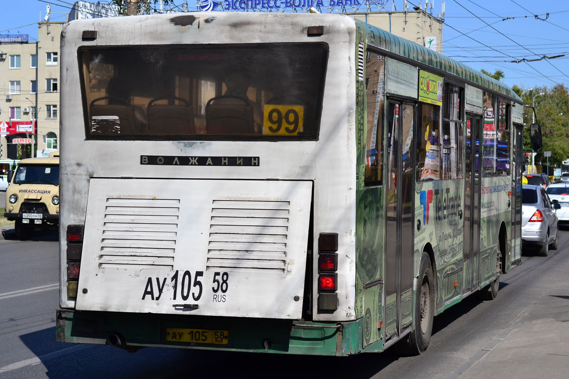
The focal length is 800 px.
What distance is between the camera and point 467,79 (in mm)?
9742

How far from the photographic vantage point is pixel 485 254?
430 inches

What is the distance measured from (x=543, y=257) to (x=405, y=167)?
13236 millimetres

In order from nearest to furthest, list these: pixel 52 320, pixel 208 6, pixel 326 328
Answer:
pixel 326 328 → pixel 52 320 → pixel 208 6

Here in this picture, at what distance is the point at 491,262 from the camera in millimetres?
11398

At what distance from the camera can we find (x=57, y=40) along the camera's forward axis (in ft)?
250

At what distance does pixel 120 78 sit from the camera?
6.36 meters

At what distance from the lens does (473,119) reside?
10078mm

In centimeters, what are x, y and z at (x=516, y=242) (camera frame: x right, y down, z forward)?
(379, 87, 1315)

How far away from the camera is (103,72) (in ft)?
21.1

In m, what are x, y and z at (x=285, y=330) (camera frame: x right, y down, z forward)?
(0.01, 1.03, 5.86)

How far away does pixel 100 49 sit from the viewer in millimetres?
6410

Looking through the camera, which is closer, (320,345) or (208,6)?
(320,345)

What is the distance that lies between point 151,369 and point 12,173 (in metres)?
15.9

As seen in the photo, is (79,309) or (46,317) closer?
(79,309)

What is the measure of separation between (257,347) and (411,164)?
99.9 inches

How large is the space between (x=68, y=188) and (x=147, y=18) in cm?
149

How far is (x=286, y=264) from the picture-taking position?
18.9 feet

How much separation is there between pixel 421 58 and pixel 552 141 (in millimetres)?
73700

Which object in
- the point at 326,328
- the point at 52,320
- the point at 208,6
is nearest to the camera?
the point at 326,328

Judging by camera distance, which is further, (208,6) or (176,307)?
(208,6)

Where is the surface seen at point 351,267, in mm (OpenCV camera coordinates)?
(486, 565, 5816)

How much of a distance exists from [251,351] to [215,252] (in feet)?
2.58
